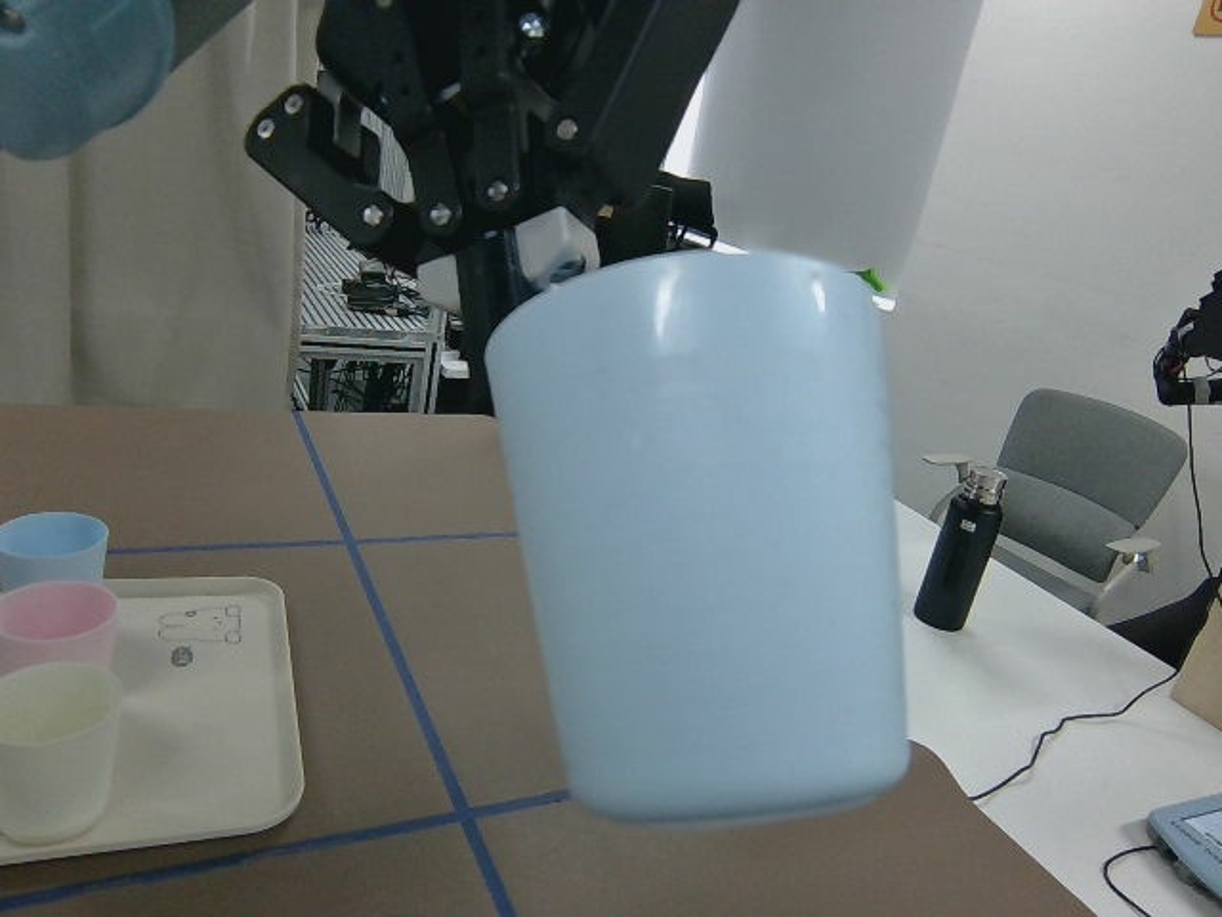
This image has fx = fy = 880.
Question: In relation to the pink cup located at (52, 621), is the white IKEA cup located at (690, 400) right or left in the image?
[1] right
[2] left
Answer: [1]

Question: Does the white IKEA cup located at (690, 400) have a width larger than 38 millimeters?
[1] No
[2] Yes
Answer: [2]

Question: Is the white IKEA cup located at (690, 400) farther from the camera or closer to it than the pink cup located at (52, 621)?
[1] farther
[2] closer
Answer: [2]

Question: Does the white IKEA cup located at (690, 400) need to move down or up in the image so that it reaches the pink cup located at (52, 621)?
[1] down
[2] up
Answer: [1]

